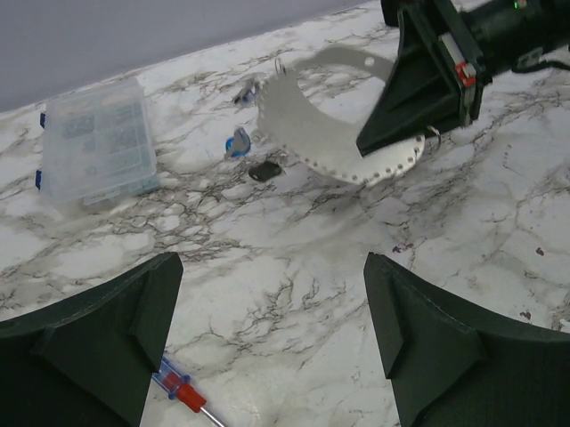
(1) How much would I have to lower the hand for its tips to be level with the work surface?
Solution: 213 millimeters
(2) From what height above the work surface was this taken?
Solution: 347 millimeters
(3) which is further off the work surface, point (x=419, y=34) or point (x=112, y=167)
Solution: Point (x=419, y=34)
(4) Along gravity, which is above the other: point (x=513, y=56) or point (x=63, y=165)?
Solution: Point (x=513, y=56)
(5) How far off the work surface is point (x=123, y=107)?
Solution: 36 millimeters
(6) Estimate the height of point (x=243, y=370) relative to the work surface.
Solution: 0 millimeters
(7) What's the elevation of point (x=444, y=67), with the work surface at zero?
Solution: 189 millimeters
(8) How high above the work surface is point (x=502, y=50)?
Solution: 195 millimeters
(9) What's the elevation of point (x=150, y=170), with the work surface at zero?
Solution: 35 millimeters
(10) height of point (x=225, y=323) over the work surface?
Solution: 0 millimeters
